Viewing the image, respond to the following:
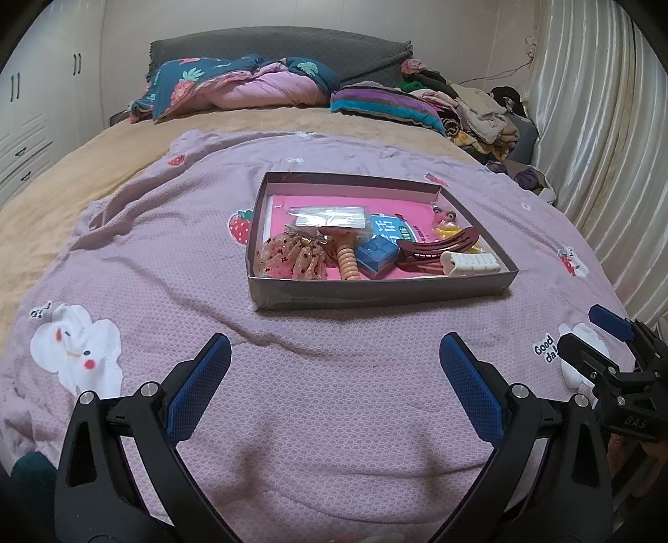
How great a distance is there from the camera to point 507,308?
10.22 inches

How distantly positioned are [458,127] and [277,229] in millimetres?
1726

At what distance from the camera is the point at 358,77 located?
63.85 inches

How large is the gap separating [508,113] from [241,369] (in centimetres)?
237.0

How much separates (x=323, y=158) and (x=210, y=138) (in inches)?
12.28

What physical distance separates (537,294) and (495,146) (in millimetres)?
1766

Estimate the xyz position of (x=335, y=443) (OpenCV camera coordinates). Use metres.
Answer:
(0.002, 0.121, 0.145)

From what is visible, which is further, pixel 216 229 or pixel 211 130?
pixel 211 130

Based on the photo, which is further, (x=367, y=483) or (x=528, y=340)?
(x=528, y=340)

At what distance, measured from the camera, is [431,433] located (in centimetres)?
15.4

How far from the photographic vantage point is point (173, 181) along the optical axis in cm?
34.4

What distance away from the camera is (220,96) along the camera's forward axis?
0.955 meters

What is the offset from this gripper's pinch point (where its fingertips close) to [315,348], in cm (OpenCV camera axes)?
(-1.4, 3.2, 7.1)

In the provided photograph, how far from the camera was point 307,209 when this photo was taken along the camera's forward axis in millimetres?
272

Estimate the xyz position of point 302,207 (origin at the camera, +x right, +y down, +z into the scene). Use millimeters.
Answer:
(-34, -64, 277)

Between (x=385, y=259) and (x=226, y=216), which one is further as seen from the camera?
(x=226, y=216)

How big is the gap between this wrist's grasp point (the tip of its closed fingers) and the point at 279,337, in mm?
88

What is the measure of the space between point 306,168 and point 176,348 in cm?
38.0

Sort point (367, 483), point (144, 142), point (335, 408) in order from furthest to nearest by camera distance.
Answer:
point (144, 142) > point (335, 408) > point (367, 483)

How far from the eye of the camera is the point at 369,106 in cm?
106.3

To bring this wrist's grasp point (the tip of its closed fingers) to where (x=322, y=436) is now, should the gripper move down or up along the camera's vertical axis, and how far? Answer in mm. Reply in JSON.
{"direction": "down", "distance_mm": 82}

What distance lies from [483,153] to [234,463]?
2.040 m

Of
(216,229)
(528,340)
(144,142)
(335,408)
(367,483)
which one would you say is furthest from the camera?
(144,142)

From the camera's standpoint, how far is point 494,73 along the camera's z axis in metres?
1.480

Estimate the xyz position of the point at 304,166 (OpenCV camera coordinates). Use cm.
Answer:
(-5.5, -18.7, 45.9)

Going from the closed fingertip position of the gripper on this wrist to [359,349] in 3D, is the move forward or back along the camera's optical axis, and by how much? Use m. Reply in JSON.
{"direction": "forward", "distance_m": 0.076}

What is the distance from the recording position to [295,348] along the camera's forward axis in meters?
0.199
